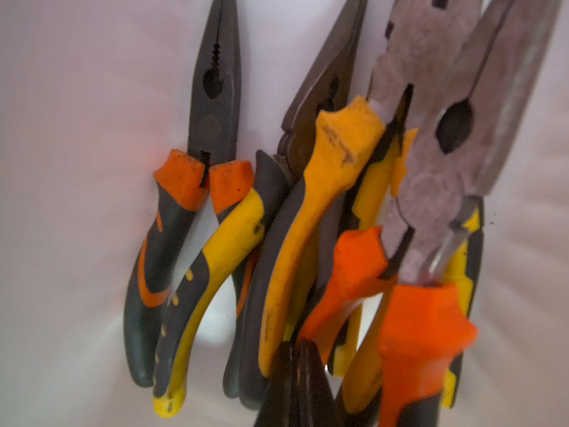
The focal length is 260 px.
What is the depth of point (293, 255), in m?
0.084
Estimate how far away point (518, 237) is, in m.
0.099
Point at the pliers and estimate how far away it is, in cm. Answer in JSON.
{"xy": [324, 89], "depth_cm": 8.9}
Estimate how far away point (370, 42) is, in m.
0.098
